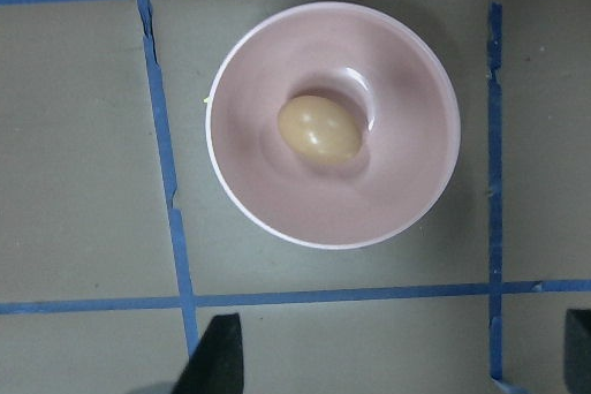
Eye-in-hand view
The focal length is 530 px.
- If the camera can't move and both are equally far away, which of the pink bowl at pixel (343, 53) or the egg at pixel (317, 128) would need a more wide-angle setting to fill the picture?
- the pink bowl
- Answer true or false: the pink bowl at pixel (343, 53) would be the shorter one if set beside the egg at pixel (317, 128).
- false
